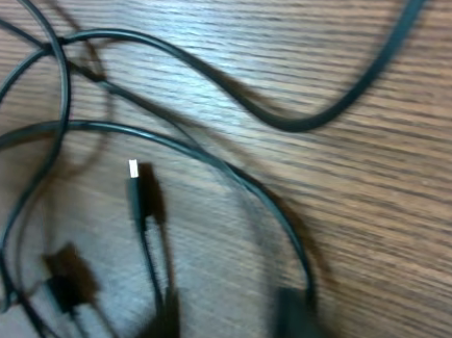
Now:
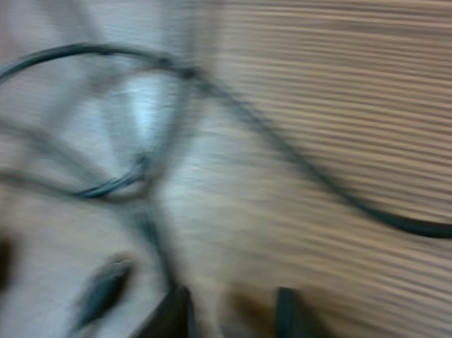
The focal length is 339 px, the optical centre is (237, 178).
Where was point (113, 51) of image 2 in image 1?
out of view
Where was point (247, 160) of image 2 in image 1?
[325, 42]
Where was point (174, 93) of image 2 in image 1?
out of view
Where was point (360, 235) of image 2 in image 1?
out of view
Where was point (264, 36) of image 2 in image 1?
out of view
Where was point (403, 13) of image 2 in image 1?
out of view
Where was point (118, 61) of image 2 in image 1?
out of view
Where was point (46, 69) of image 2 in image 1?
out of view
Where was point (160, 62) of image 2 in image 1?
out of view
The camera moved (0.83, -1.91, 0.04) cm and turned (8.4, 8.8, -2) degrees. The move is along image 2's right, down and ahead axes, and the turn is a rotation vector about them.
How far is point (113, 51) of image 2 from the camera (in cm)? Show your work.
Match in image 1: out of view, so can't triangulate
Estimated depth ≈ 12.5 cm
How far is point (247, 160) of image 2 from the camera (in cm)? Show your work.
Match in image 1: (325, 42)
Lens distortion: small
Without the rotation = (325, 42) rotated by (-8.4, -8.8, 2) degrees = (272, 102)
Disparity in y = 102 - 160 = -58 px
Pixels from centre = 102 - 178 = -76 px
Depth = (focal length × move down - pixels from centre × move ahead) / disparity = (339 × (-1.91) - (-76) × 0.04) / (-58) = (-647.49 - (-3.04)) / (-58) = -644.45 / (-58) = 11.1 cm
